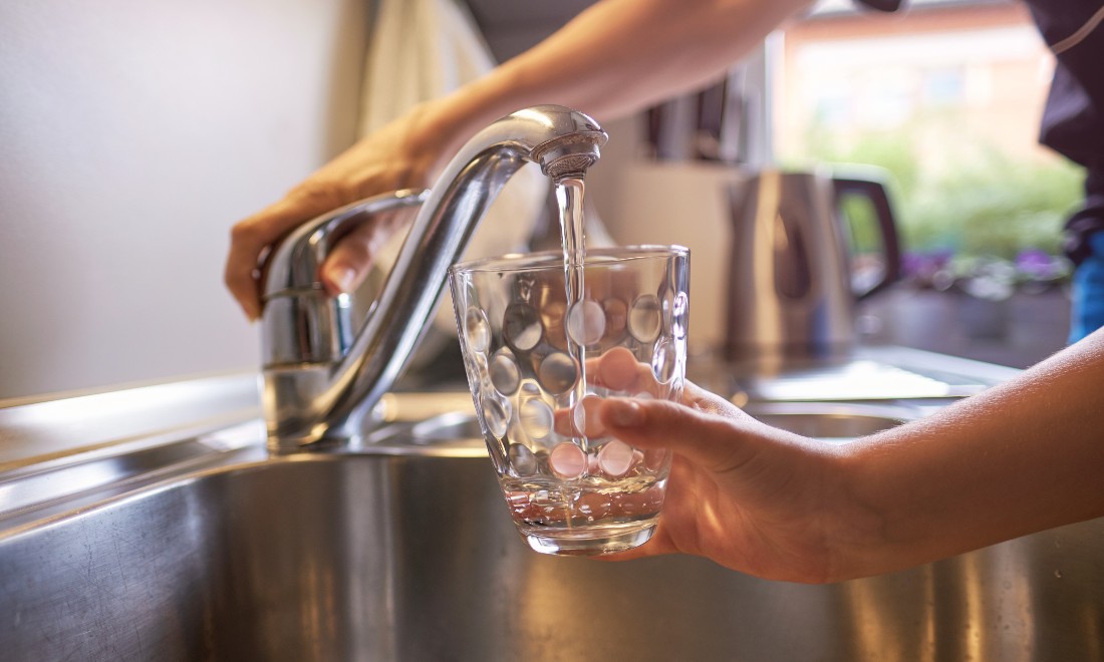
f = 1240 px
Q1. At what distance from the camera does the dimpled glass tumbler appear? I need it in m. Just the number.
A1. 0.428

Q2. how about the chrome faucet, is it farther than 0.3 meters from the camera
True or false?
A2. true

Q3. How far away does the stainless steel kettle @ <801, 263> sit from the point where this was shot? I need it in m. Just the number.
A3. 1.106

